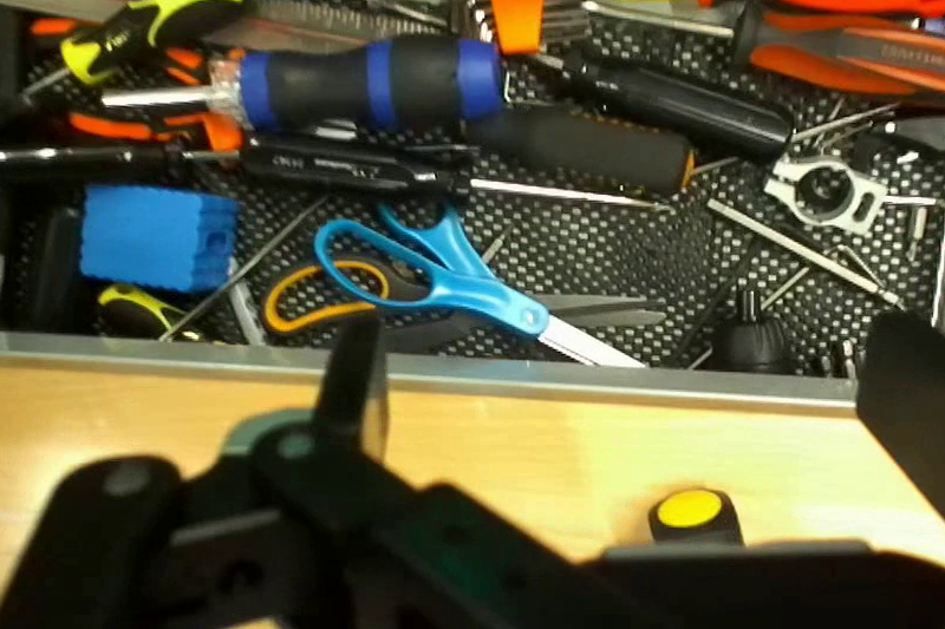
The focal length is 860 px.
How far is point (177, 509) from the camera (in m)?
0.106
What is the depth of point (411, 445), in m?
0.319
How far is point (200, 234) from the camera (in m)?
0.399
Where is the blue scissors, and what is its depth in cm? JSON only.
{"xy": [469, 290], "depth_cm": 40.8}
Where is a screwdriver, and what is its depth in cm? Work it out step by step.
Pixel: (417, 82)
Endpoints: (102, 99), (503, 77)
Apparent size = √((503 - 102)² + (99 - 77)²) = 402 px
Actual size ≈ 18.8 cm
Depth = focal length × actual size / apparent size = 860 × 18.8 / 402 = 40.2 cm
